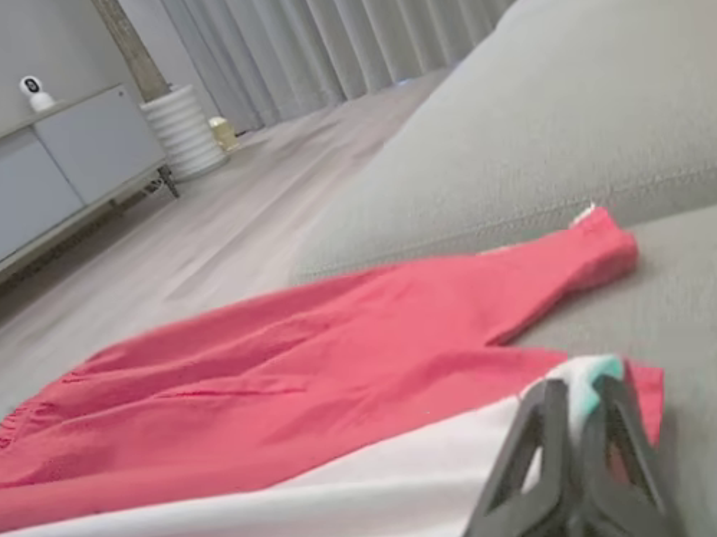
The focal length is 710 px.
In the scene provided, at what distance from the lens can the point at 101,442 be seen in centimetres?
31.9

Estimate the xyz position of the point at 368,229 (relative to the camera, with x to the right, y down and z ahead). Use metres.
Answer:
(0.011, -0.035, 0.672)

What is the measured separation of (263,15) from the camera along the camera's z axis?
4.06m

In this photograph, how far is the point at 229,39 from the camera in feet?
13.74

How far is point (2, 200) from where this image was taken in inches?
107.35

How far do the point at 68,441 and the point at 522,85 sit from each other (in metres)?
0.63

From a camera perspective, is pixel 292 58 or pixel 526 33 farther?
pixel 292 58

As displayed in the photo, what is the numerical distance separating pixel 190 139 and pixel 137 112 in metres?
0.32

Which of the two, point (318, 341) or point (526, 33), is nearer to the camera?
point (318, 341)

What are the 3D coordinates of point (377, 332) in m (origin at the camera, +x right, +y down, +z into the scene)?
(0.008, 0.028, 0.324)

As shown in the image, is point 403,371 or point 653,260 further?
point 653,260

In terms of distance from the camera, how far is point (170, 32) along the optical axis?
4.22 m

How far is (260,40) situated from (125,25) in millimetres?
664

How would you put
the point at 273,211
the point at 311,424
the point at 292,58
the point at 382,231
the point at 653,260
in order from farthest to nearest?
the point at 292,58, the point at 273,211, the point at 382,231, the point at 653,260, the point at 311,424

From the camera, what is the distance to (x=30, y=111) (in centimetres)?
333.2

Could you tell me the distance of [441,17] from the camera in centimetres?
372.8

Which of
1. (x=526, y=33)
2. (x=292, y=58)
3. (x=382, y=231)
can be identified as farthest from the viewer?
(x=292, y=58)

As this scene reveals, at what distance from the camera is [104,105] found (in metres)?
3.21

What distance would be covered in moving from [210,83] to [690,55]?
3.91 metres

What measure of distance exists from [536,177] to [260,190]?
233.3 cm

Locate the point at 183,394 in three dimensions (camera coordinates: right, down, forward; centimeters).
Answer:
(-7.3, 5.5, 33.6)

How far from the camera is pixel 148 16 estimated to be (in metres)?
4.05

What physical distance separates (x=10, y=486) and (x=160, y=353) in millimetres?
100
